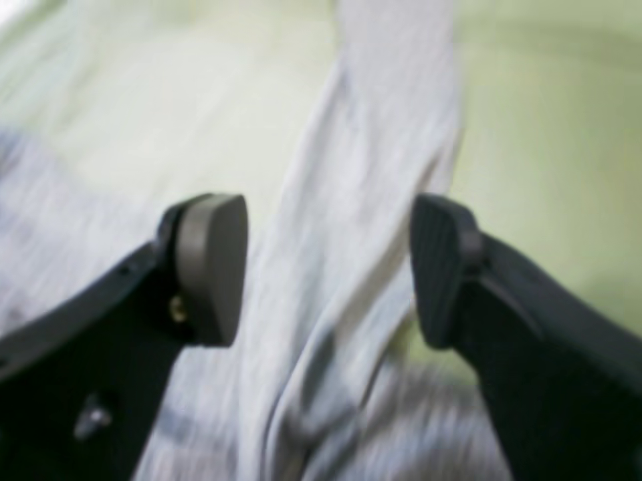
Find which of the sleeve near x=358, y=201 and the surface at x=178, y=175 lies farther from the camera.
The surface at x=178, y=175.
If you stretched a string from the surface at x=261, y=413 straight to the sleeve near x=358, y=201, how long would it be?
13.7 cm.
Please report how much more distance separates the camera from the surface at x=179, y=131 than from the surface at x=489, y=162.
7.9 cm.
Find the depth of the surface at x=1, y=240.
30.3 cm.
